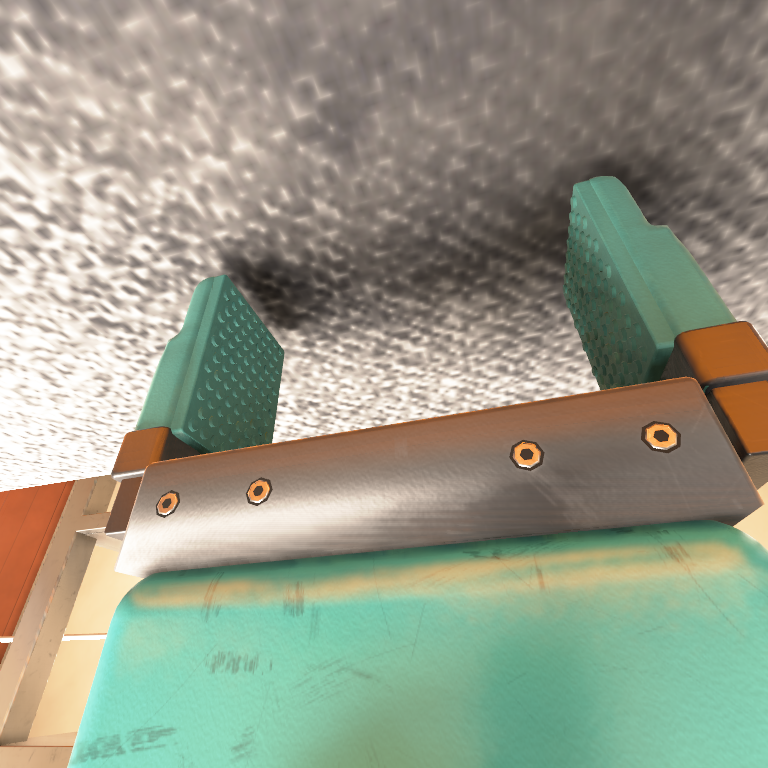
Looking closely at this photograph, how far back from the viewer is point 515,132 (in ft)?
0.333

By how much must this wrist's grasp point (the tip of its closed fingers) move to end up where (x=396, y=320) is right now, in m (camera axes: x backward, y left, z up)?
(-0.026, 0.001, -0.007)

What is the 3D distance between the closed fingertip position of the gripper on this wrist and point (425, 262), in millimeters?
12

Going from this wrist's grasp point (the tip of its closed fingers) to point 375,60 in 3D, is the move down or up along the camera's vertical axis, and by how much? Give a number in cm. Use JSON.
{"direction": "up", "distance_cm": 3.7}

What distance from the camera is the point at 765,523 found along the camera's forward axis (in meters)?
1.237

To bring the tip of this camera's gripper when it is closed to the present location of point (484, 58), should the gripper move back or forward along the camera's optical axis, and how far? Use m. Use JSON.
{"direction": "back", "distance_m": 0.039}

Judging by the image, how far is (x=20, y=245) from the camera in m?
0.124

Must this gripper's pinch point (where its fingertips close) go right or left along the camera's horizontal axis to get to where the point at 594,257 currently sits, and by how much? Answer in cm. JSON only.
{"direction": "right", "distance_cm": 4.3}

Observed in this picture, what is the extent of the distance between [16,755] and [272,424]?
633mm

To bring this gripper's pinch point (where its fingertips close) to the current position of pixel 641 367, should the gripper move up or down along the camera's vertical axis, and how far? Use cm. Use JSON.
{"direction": "down", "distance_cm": 2.7}

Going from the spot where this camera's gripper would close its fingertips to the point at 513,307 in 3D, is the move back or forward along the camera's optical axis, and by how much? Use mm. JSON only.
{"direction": "forward", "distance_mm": 22}

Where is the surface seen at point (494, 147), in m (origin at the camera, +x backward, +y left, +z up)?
(-0.104, -0.027, 0.058)

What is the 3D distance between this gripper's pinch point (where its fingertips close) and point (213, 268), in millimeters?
59

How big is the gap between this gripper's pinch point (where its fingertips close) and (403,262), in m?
0.009

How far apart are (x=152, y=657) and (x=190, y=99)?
0.108m

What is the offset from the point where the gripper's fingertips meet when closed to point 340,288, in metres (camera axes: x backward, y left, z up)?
(-0.013, 0.020, 0.001)

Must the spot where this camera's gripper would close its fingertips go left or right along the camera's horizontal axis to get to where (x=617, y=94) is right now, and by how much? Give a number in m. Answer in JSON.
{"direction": "right", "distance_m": 0.047}

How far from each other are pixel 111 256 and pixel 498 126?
0.115 m

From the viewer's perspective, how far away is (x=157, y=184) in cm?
11.0

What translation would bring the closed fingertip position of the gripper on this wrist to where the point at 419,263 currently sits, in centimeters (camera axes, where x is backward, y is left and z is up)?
(-0.5, -0.6, 0.7)
